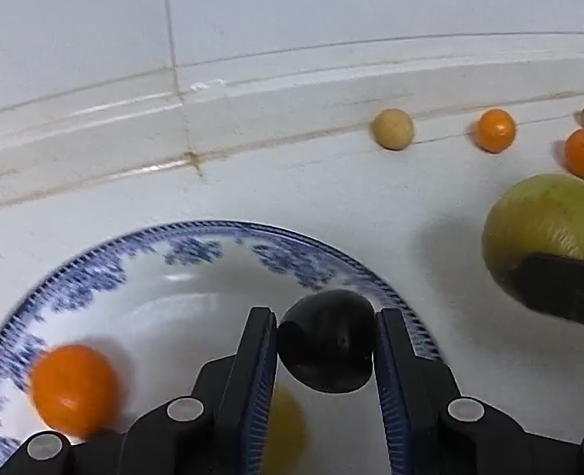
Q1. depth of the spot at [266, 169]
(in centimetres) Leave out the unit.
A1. 30.4

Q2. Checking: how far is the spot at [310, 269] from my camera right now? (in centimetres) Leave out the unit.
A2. 23.6

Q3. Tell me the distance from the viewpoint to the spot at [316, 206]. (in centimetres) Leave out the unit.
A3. 28.2

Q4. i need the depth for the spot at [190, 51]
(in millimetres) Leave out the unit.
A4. 270

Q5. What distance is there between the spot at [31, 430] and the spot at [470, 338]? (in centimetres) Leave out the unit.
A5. 21.2

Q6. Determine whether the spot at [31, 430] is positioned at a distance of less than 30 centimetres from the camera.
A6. Yep

